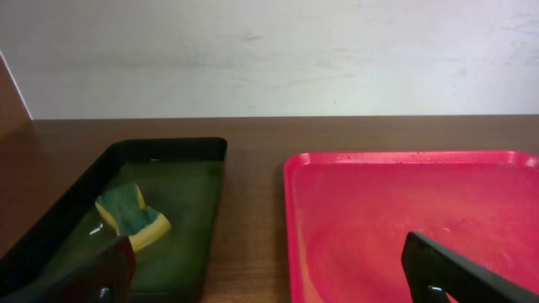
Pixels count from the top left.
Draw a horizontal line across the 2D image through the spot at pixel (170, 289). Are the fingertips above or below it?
Above.
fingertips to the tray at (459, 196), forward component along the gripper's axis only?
Approximately 24.0 centimetres.
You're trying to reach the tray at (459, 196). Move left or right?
Right.
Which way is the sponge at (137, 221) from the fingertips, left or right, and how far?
Left 14.7 centimetres.
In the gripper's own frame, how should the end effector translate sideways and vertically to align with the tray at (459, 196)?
Right 26.2 centimetres / down 14.8 centimetres.
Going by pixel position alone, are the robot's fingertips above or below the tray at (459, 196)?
Below.
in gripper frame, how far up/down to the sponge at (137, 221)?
Down 13.1 centimetres.
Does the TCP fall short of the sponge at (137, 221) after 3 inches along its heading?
Yep.
